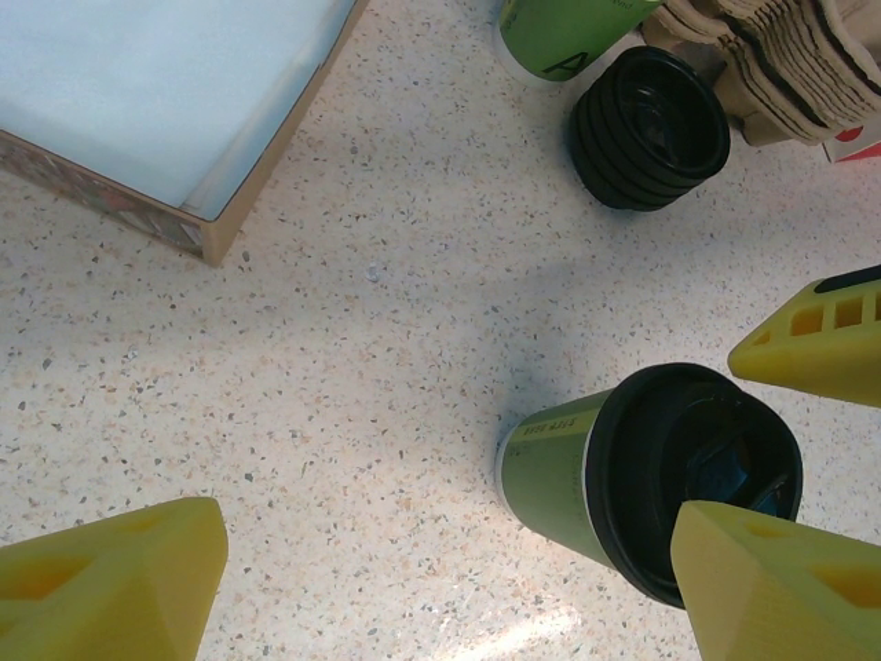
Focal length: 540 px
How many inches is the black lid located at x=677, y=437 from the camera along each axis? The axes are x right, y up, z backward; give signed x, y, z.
[3.2, -1.5, -7.3]
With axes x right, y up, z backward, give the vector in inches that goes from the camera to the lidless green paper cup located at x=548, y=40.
[2.5, 6.6, -12.1]
